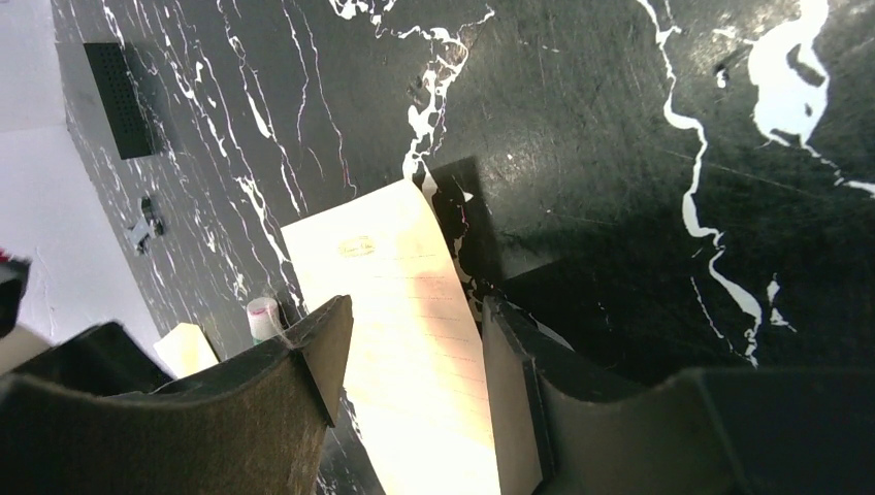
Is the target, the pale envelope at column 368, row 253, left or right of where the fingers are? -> Left
